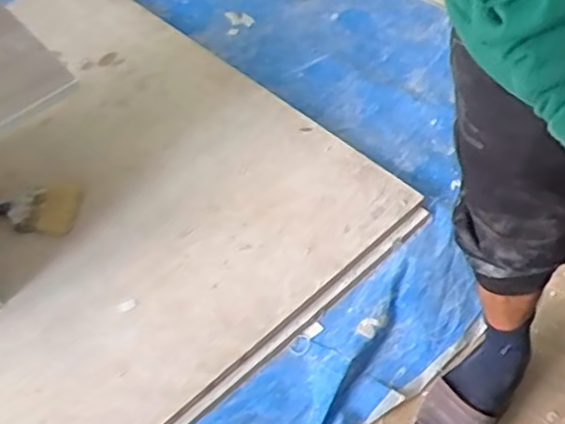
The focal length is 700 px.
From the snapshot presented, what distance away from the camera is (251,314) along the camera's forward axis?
113.4 cm

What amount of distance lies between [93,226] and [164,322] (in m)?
0.240

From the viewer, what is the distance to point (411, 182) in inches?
51.43

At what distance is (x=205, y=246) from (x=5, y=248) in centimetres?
35.3

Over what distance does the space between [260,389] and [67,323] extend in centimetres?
33.9

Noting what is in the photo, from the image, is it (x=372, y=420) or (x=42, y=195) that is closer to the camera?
(x=372, y=420)

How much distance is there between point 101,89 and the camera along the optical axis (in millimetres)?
1481

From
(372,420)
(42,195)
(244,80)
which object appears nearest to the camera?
(372,420)

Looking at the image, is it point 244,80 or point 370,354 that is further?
point 244,80

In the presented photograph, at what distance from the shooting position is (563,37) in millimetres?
276

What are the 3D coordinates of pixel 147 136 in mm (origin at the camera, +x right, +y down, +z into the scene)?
(-269, -151, 1400)

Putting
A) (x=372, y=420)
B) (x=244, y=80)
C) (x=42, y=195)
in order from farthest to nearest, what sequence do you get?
1. (x=244, y=80)
2. (x=42, y=195)
3. (x=372, y=420)

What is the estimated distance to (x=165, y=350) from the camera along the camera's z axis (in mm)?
1124

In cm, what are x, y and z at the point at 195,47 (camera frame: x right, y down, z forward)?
(-19.5, -37.1, 158.2)

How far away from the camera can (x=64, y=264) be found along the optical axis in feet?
3.998

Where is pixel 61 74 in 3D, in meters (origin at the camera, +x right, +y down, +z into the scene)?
(-0.347, -0.216, 1.101)

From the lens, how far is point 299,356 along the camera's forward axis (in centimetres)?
112.1

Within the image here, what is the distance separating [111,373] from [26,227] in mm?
339

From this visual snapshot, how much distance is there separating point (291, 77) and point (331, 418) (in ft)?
2.483

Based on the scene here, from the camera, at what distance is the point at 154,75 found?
151.4 cm

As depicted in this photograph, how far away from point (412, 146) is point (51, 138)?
0.712 m

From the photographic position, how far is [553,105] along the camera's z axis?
11.52 inches

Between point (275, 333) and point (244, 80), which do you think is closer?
point (275, 333)
